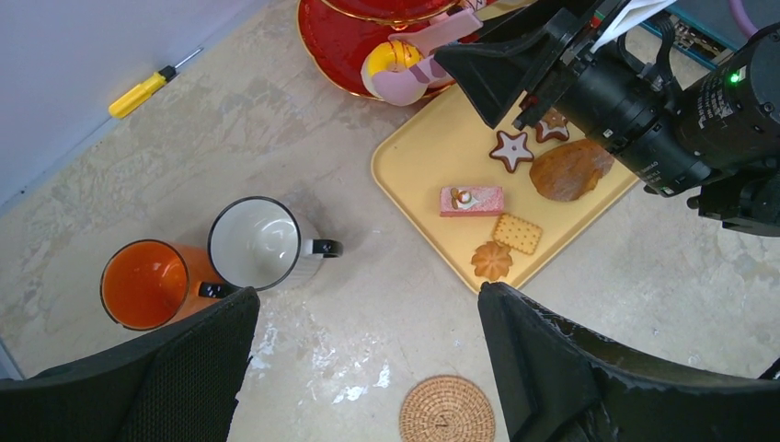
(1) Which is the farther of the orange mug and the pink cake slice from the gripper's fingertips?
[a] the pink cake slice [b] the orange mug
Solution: [b] the orange mug
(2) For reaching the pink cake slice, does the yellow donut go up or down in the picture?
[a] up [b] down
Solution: [b] down
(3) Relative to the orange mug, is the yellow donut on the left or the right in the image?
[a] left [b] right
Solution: [b] right
